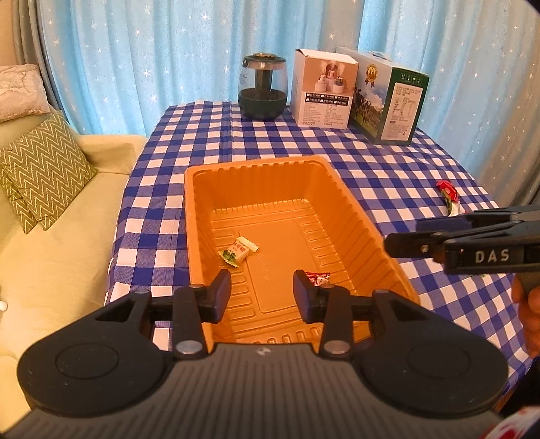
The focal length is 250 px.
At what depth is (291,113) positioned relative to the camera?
2.145 feet

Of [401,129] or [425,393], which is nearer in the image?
[425,393]

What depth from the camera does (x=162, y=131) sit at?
0.556 meters

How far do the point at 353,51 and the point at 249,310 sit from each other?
665 mm

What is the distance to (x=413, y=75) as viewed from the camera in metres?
0.436

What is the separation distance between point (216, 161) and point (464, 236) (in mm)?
420

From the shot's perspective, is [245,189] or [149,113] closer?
[245,189]

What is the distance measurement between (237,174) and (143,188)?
0.175 metres

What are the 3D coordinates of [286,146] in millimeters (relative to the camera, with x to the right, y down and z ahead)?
(49, -144, 522)

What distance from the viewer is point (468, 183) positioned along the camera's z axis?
19.18 inches

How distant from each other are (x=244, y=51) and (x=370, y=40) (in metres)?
0.450

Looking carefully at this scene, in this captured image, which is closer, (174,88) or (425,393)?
(425,393)

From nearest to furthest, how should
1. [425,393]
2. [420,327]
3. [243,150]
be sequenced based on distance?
1. [425,393]
2. [420,327]
3. [243,150]

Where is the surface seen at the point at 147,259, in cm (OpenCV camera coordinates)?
(-15.3, 6.0, 30.4)

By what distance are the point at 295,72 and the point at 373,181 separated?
0.339 meters

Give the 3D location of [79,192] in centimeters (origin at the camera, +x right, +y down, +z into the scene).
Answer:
(-78.9, -9.0, 87.1)

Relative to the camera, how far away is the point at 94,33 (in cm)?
66.8

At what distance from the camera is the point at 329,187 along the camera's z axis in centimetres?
35.5

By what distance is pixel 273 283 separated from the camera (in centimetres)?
29.6

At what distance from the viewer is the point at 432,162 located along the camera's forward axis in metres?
0.531

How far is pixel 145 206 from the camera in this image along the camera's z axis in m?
0.370

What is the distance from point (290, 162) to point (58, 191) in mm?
954

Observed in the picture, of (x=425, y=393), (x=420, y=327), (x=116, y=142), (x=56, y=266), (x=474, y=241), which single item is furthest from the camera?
(x=116, y=142)
